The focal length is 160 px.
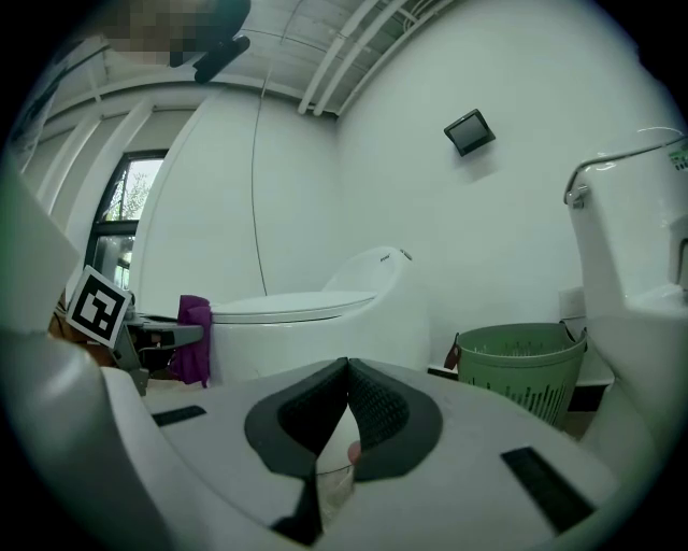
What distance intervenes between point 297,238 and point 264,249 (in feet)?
0.817

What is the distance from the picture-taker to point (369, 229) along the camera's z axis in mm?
1100

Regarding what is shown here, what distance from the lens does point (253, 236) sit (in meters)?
0.997

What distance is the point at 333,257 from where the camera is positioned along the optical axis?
128.9 cm

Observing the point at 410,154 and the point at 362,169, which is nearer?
the point at 410,154

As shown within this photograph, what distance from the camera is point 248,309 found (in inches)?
9.91

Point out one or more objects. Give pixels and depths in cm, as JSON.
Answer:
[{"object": "toilet", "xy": [323, 318], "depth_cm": 28.3}]

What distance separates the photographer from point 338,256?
4.300 ft

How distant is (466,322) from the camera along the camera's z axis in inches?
22.37

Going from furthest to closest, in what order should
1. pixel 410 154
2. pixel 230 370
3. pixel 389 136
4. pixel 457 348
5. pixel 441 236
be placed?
pixel 389 136
pixel 410 154
pixel 441 236
pixel 457 348
pixel 230 370

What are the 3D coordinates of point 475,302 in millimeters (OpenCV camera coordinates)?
(504, 101, 539)

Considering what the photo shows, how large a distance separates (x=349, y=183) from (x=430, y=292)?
1135 mm

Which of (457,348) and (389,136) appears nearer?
(457,348)

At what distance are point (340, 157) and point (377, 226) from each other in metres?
1.061

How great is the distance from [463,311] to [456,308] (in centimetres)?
3.6

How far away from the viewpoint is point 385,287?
37.6 centimetres

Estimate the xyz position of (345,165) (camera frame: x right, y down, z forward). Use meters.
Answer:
(-0.021, -1.077, 1.377)

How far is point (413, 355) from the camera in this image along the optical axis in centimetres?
38.9
